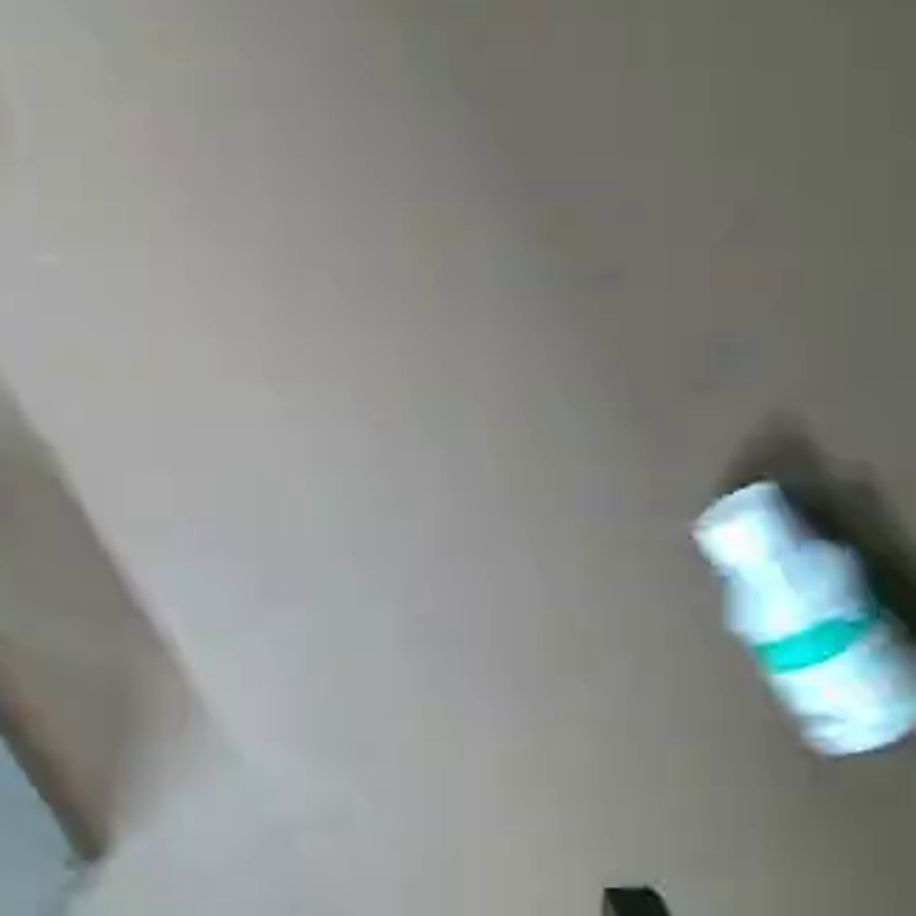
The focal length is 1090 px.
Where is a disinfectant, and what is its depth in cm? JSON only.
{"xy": [841, 664], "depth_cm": 38.3}
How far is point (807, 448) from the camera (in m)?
0.404
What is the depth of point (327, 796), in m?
0.481
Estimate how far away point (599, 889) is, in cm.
47.3
